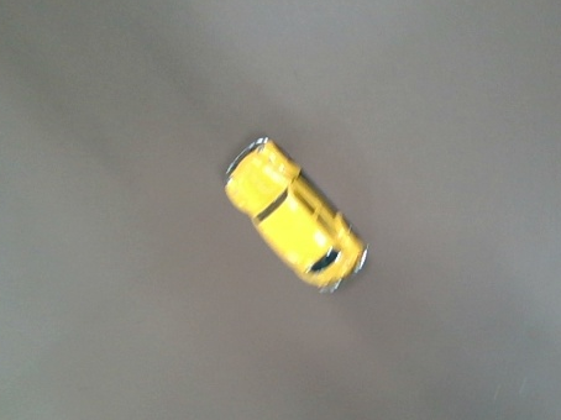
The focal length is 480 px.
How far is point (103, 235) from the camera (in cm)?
36.9
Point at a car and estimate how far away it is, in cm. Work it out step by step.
Pixel: (268, 187)
Opposite edges: (239, 155), (347, 277)
Size in pixels = √((347 - 239)² + (277 - 155)²) = 163 px
Real size ≈ 10.7 cm
Depth = focal length × real size / size in pixels = 480 × 10.7 / 163 = 31.5 cm
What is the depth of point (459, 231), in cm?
31.9
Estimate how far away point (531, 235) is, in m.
0.311
